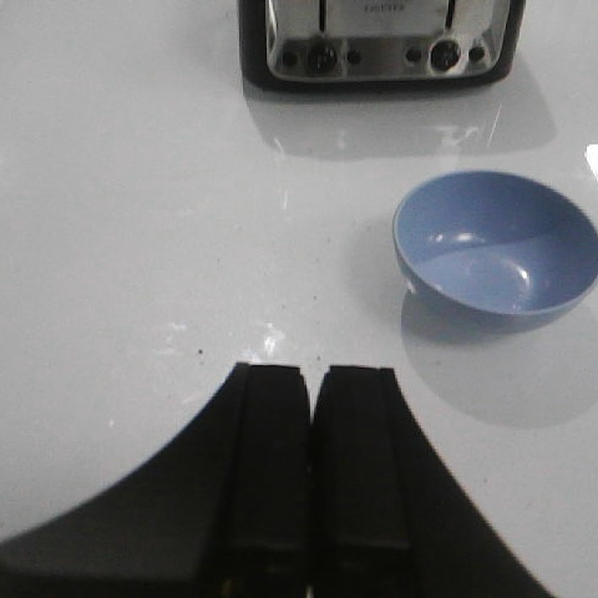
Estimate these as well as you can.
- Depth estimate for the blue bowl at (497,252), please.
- 45.9 centimetres
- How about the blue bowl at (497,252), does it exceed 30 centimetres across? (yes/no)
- no
